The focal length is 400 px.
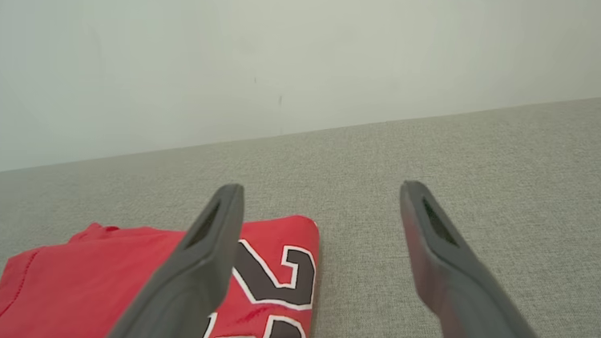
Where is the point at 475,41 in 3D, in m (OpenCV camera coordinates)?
(0.251, -0.185, 0.550)

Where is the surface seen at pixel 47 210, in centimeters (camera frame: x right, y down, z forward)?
(-25.2, 4.2, 41.0)

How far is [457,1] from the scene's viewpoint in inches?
20.93

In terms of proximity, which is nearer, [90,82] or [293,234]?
[293,234]

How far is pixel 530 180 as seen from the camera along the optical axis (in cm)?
29.3

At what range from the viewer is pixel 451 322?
7.2cm

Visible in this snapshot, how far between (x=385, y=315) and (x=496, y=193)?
5.54 inches

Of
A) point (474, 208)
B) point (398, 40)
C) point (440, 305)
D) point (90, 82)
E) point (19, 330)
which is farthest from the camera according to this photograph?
point (90, 82)

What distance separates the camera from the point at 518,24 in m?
0.530

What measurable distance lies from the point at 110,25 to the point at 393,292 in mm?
604

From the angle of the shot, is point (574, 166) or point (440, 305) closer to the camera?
point (440, 305)

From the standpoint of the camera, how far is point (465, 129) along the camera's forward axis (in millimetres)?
399

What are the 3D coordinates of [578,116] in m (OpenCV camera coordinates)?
(0.288, -0.055, 0.383)

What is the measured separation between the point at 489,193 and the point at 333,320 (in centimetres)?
15.9

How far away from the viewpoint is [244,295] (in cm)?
21.2

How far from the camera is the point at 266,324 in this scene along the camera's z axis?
0.198m

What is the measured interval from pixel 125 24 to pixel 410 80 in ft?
1.446

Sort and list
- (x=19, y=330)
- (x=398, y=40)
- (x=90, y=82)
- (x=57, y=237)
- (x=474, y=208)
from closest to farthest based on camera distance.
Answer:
(x=19, y=330) → (x=474, y=208) → (x=57, y=237) → (x=398, y=40) → (x=90, y=82)

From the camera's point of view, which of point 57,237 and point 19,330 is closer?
point 19,330

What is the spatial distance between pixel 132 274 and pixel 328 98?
1.434ft

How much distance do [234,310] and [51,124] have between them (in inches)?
26.51

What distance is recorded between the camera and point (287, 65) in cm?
61.0

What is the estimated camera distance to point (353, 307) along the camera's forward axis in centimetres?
22.5
